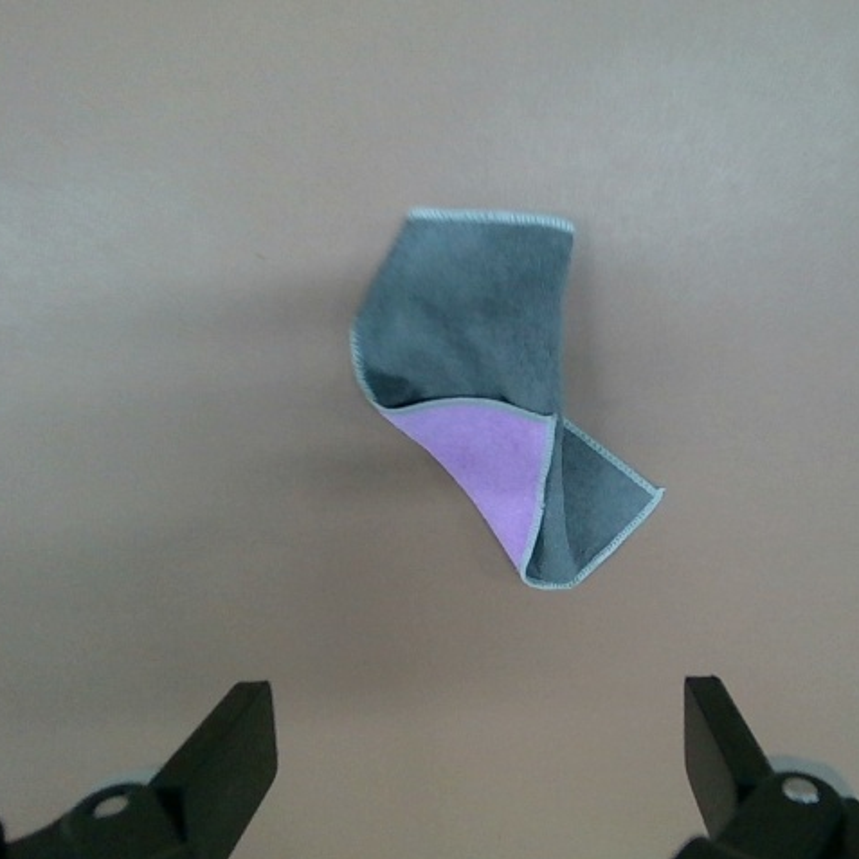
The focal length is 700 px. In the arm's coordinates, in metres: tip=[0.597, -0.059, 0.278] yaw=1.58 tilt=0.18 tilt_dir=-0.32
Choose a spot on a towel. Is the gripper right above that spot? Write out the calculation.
Towel: at (458, 337)
Going straight down, the gripper lands at: (529, 417)
Error right in the image ≈ -0.043 m
Error up in the image ≈ 0.043 m
Image right, in the arm's axes = (cos(yaw), sin(yaw)) = (cos(1.58), sin(1.58)) = (-0.009, 1.000)
Image up, in the arm's axes = (-sin(yaw), cos(yaw)) = (-1.000, -0.009)
Move = error right × image right + error up × image up = -0.043 × (-0.009, 1.000) + 0.043 × (-1.000, -0.009) = (-0.043, -0.043) m
Target = tip + move = (0.597, -0.059) + (-0.043, -0.043) = (0.554, -0.102) m
Length of the move = √((-0.043)² + (-0.043)²) = 0.061 m
Lined up (within 0.02 m)? 0.061 ≥ 0.02, so no
